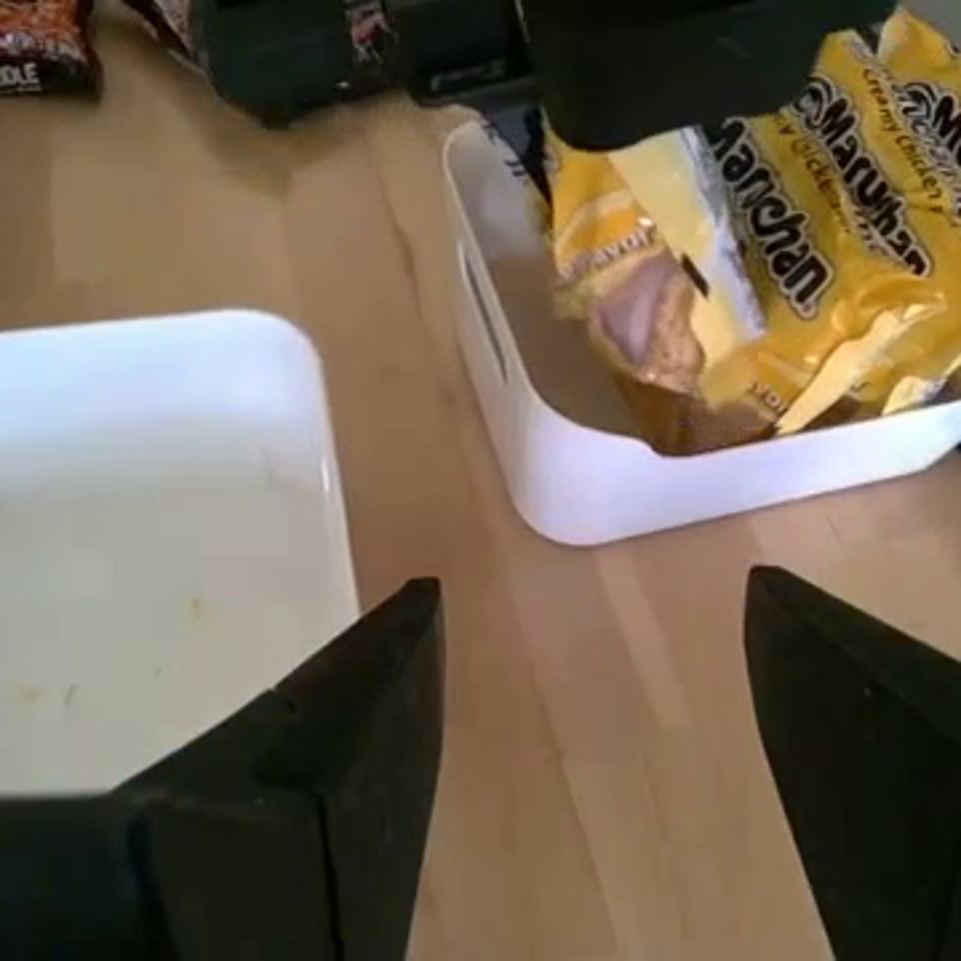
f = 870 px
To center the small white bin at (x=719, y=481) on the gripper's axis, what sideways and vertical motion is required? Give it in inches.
2.4 to the right, then 1.8 down
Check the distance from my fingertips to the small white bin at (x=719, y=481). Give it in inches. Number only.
7.3
